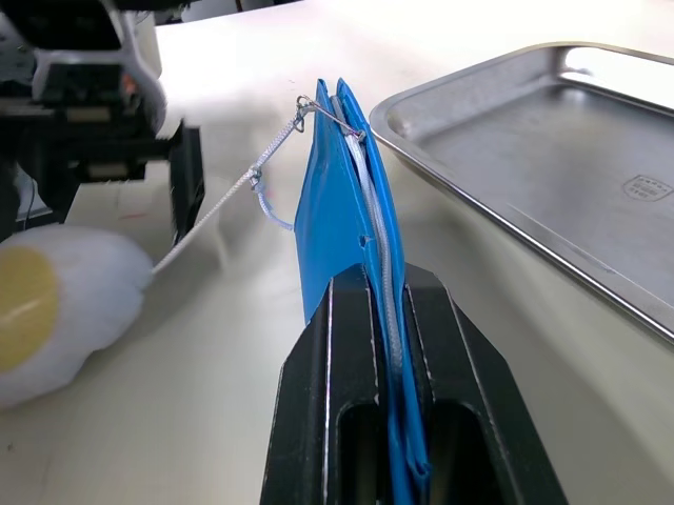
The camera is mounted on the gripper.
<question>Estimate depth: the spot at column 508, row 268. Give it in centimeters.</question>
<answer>About 19.2 cm.</answer>
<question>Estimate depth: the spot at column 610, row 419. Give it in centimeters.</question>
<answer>About 13.7 cm.</answer>
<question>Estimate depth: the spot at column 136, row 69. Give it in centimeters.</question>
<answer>About 20.7 cm.</answer>
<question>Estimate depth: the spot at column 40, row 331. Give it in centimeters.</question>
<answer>About 14.5 cm.</answer>
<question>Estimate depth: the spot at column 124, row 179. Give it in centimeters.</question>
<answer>About 22.9 cm.</answer>
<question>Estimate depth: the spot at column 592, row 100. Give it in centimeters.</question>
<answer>About 30.4 cm.</answer>
